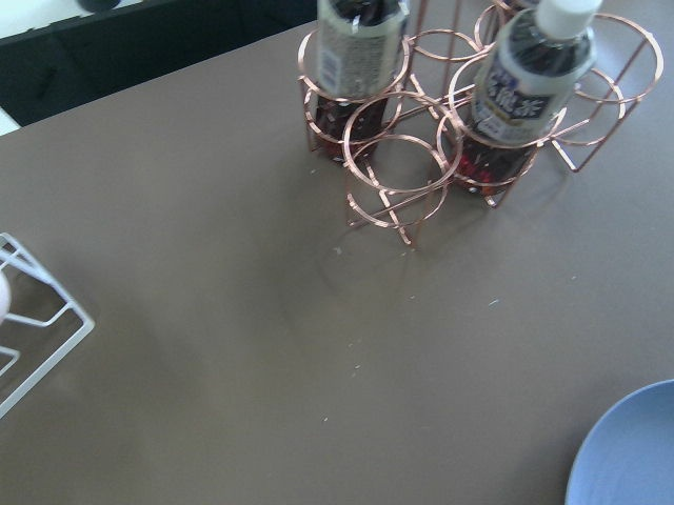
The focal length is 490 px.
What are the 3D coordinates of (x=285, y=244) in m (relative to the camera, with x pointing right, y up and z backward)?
(-0.048, 0.010, -0.454)

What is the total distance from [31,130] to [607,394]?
1.966 ft

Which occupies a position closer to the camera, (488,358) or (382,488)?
(382,488)

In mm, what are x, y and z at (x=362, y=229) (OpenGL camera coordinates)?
(24, 24, -457)

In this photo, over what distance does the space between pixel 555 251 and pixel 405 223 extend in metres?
0.137

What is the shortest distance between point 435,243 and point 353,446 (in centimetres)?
19.1

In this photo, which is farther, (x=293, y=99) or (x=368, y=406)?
(x=293, y=99)

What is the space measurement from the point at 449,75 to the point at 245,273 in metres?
0.294

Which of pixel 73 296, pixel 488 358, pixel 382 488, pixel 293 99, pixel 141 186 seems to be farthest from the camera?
pixel 293 99

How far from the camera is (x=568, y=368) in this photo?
410mm

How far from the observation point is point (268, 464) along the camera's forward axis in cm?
38.9

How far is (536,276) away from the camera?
1.436 ft

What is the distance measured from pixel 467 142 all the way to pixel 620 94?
0.731 ft

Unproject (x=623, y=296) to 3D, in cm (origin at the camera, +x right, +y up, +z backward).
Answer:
(25.2, -3.6, -43.0)

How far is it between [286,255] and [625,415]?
30.6 cm

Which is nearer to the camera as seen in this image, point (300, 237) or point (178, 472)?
point (178, 472)

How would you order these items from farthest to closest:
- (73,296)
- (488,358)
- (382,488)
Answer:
1. (73,296)
2. (488,358)
3. (382,488)

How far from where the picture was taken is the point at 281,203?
18.42 inches

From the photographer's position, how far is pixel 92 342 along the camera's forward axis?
0.427 m

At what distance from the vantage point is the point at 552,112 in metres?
0.332

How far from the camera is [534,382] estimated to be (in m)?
0.407

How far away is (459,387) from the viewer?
406 mm

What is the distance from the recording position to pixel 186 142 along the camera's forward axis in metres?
0.494
